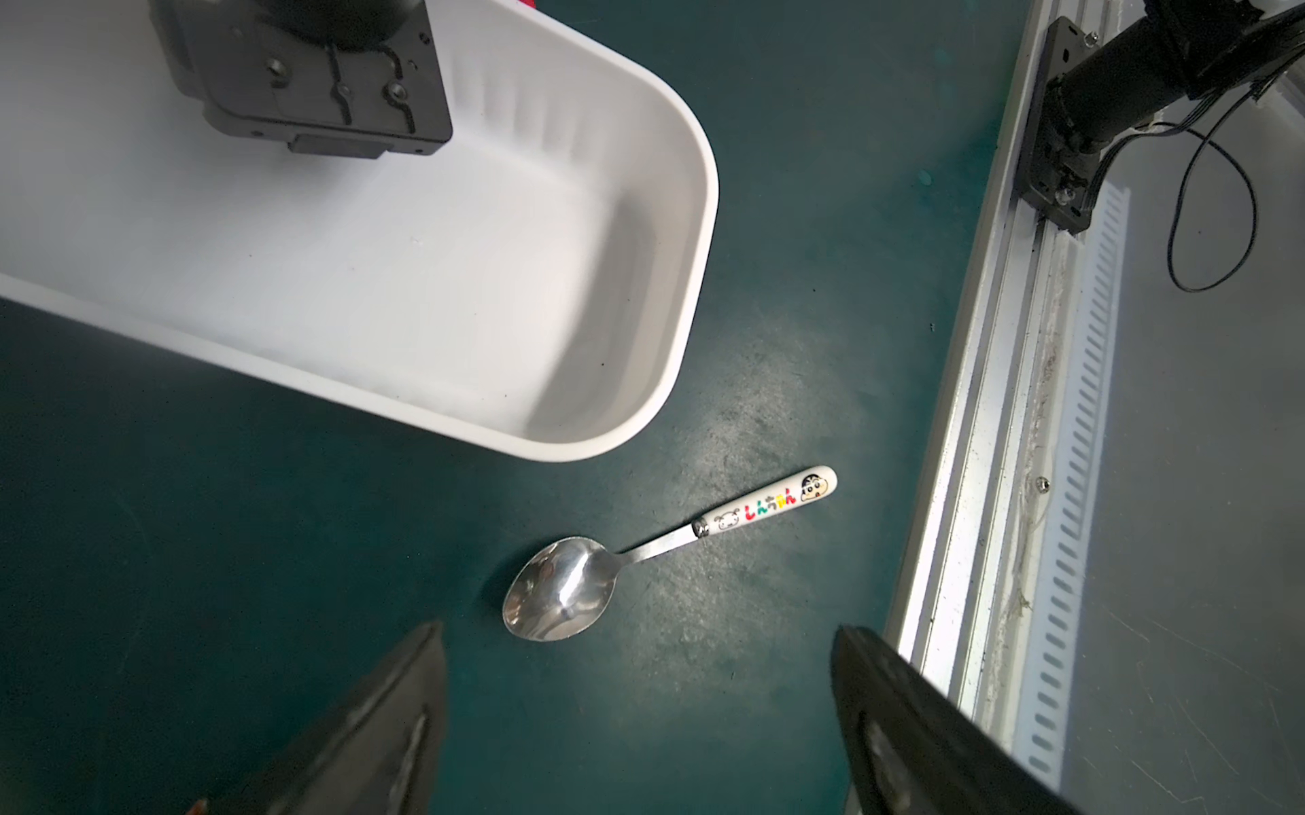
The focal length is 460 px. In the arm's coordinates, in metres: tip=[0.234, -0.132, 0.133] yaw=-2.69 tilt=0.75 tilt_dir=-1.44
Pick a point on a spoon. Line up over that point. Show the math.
Spoon: pixel (559, 595)
Going straight down, the gripper lands at: (575, 583)
Gap right in the picture ≈ -0.007 m
Gap up in the picture ≈ -0.005 m
Picture right, in the arm's axes = (cos(yaw), sin(yaw)) = (cos(-2.69), sin(-2.69)) = (-0.900, -0.436)
Picture up, in the arm's axes = (-sin(yaw), cos(yaw)) = (0.436, -0.900)
Move = gap right · picture right + gap up · picture up = -0.007 · (-0.900, -0.436) + (-0.005) · (0.436, -0.900) = (0.004, 0.008) m
Target = tip + move = (0.234, -0.132) + (0.004, 0.008) = (0.238, -0.124) m
Distance to move = √(0.004² + 0.008²) = 0.009 m
Lined up before the move (within 0.02 m)? 0.009 < 0.02, so yes
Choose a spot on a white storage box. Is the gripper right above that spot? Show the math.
White storage box: pixel (469, 290)
Going straight down, the gripper lands at: (575, 583)
Gap right in the picture ≈ -0.052 m
Gap up in the picture ≈ 0.123 m
Picture right, in the arm's axes = (cos(yaw), sin(yaw)) = (cos(-2.69), sin(-2.69)) = (-0.900, -0.436)
Picture up, in the arm's axes = (-sin(yaw), cos(yaw)) = (0.436, -0.900)
Move = gap right · picture right + gap up · picture up = -0.052 · (-0.900, -0.436) + 0.123 · (0.436, -0.900) = (0.100, -0.088) m
Target = tip + move = (0.234, -0.132) + (0.100, -0.088) = (0.334, -0.220) m
Distance to move = √(0.100² + (-0.088)²) = 0.133 m
Lined up (within 0.02 m)? 0.133 ≥ 0.02, so no
